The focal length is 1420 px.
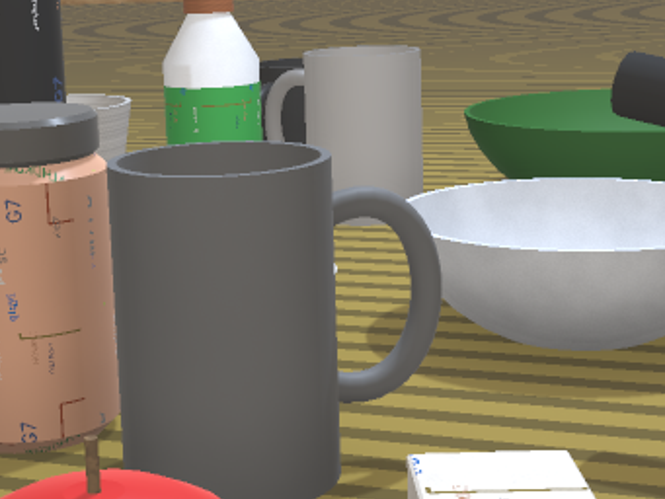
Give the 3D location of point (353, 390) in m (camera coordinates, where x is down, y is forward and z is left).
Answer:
(0.045, 0.460, -0.006)

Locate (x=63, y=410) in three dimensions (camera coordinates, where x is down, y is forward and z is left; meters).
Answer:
(0.054, 0.472, 0.090)

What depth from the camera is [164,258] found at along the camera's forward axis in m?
0.411

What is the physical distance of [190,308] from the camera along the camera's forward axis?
0.412 metres

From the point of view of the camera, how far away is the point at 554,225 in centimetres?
66.9

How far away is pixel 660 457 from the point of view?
468 mm

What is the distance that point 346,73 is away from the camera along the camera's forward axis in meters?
0.805

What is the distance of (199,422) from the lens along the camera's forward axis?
1.376ft

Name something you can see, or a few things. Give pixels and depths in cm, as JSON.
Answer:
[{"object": "bowl", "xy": [589, 281], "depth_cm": 53.5}, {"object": "mug", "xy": [361, 115], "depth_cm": 80.9}]

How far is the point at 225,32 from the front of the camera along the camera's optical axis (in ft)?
2.704

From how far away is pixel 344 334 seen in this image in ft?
1.999
